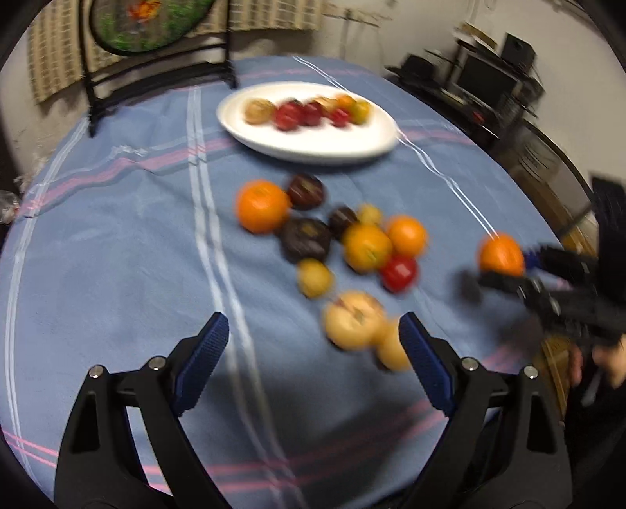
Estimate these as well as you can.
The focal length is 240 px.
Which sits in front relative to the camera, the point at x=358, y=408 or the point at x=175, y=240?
the point at x=358, y=408
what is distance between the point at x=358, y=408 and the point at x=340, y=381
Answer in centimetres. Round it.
2 cm
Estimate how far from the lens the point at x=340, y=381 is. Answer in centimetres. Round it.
14 cm
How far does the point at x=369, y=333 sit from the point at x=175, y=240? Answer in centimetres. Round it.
17 cm
